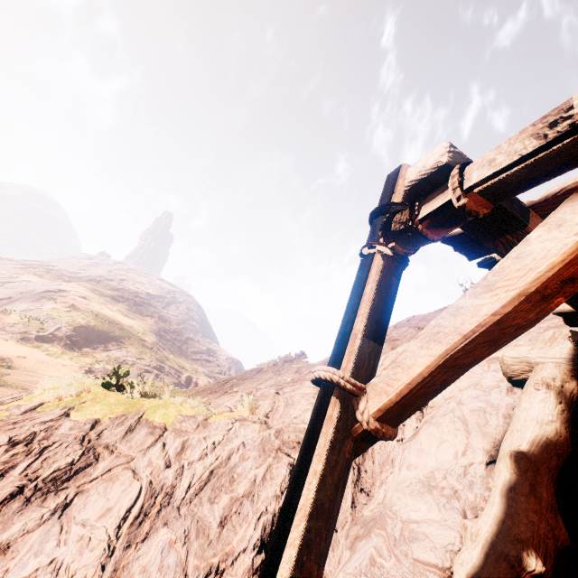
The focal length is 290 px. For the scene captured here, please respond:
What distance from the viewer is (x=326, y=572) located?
2.98m

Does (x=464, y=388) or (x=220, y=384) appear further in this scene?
(x=220, y=384)

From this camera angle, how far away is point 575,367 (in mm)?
2500

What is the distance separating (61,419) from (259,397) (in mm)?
3090

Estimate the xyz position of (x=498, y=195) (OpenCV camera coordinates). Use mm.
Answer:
(976, -435, 1344)

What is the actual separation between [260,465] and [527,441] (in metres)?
3.03

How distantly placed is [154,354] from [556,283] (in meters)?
43.7

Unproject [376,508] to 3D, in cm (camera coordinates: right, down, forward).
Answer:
(84, 212, 279)

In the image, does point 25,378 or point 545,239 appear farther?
point 25,378

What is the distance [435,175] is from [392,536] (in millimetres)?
2772

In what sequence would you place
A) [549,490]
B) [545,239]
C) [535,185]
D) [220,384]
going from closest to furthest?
[545,239], [535,185], [549,490], [220,384]

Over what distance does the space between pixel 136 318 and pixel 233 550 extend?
56326 mm

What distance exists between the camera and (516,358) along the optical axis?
115 inches

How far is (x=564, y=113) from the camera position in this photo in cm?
109

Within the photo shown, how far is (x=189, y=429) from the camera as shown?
159 inches

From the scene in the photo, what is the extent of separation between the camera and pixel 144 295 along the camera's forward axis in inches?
2539

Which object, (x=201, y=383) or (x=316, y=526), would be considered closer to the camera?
(x=316, y=526)

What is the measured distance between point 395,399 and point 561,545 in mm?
1756

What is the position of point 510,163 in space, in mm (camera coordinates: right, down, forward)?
(931, -529, 1213)

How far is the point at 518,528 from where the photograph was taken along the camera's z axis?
191cm

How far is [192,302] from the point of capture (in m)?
78.9

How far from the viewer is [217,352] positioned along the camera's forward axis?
217 ft

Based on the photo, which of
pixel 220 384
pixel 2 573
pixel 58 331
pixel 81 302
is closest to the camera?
pixel 2 573
